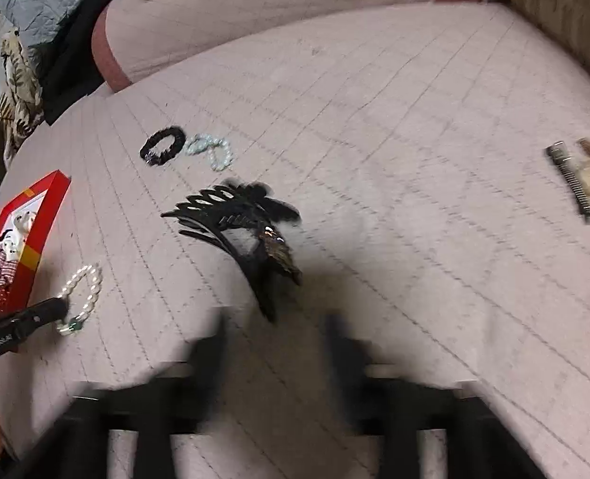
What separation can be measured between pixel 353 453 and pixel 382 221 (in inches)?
5.05

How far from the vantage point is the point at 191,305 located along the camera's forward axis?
0.178 meters

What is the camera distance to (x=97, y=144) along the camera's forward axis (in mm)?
357

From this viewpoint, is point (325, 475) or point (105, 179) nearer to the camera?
point (325, 475)

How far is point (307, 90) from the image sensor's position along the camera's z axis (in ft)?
0.823

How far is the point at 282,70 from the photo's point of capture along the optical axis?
0.286m

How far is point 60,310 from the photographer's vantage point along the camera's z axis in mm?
201

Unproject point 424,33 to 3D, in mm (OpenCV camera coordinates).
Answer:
(160, -247, 258)

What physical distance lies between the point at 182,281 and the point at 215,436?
10.7 cm

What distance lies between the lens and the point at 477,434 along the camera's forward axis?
0.169ft

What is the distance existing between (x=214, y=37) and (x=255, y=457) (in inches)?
23.03

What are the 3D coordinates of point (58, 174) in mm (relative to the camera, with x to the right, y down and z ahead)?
(-337, -96, 306)

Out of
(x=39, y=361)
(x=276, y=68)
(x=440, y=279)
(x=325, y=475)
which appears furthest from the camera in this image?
(x=276, y=68)

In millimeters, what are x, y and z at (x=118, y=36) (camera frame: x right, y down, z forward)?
(-353, -423, 404)

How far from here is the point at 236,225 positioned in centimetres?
19.5

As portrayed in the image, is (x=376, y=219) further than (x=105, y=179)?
No

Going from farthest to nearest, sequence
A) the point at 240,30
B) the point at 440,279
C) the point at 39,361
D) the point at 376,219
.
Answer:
the point at 240,30, the point at 39,361, the point at 376,219, the point at 440,279

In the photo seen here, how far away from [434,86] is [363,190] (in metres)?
0.133

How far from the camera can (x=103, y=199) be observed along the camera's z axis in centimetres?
27.6

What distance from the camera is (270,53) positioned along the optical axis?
32.0 centimetres

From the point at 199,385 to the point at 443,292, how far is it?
12.3 centimetres

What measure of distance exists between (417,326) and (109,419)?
0.136 m
